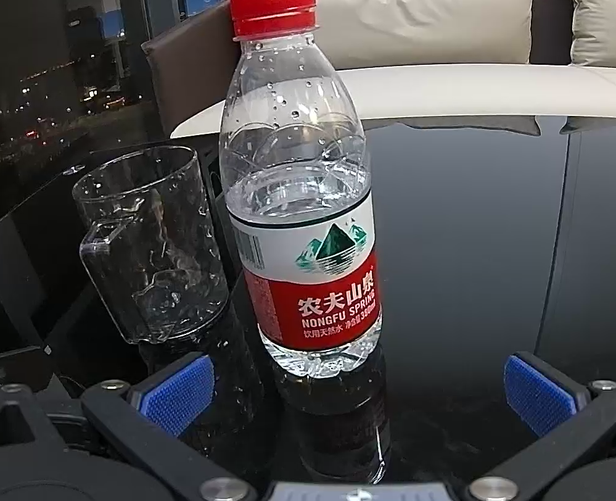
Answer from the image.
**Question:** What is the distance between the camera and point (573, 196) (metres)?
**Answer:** 0.5

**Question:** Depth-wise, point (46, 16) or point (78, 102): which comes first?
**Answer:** point (46, 16)

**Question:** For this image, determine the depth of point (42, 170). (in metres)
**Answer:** 1.8

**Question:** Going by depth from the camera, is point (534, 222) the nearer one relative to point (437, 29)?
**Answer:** Yep

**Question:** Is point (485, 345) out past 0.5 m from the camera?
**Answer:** Nope

